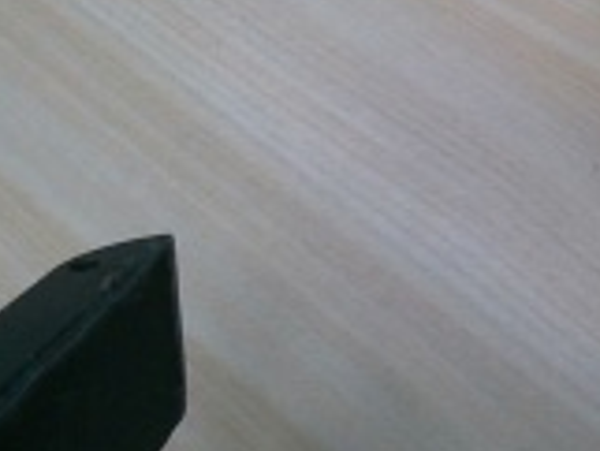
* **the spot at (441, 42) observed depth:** 5.8 inches
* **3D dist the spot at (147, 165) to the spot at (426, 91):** 2.0 inches
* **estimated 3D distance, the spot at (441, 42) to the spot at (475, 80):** 0.4 inches
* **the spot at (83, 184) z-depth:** 5.7 inches
